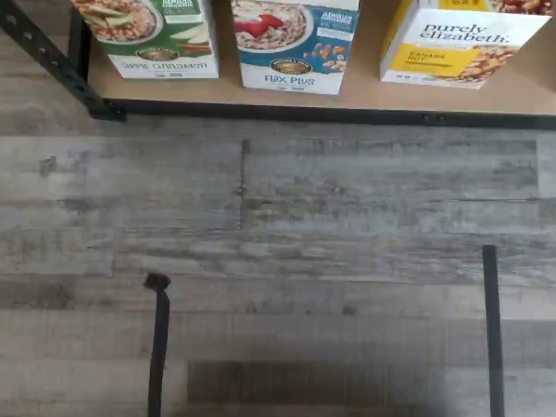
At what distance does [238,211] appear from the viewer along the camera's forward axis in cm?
80.0

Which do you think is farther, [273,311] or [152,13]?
[273,311]

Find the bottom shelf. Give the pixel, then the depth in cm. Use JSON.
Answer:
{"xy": [349, 112], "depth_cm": 76.0}

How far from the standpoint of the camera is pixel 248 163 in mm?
810

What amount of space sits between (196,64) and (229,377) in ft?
1.370

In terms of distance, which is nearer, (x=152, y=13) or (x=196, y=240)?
(x=152, y=13)

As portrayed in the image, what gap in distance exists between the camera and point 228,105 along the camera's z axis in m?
0.756

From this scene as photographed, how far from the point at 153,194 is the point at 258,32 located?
311 mm

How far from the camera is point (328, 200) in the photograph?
2.626ft

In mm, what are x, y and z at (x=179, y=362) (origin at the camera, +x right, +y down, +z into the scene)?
(-136, 213, 777)

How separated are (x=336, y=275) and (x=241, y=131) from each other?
0.817 ft

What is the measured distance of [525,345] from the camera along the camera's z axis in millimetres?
769

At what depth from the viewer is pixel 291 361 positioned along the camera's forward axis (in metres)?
0.773

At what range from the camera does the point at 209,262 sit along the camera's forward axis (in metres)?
0.792

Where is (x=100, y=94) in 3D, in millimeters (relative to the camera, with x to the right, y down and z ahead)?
(-234, -150, 746)

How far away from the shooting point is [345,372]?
769mm

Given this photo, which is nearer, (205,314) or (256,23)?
(256,23)

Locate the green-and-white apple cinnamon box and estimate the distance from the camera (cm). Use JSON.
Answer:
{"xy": [149, 28], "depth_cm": 60.4}

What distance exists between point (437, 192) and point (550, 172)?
0.164 m
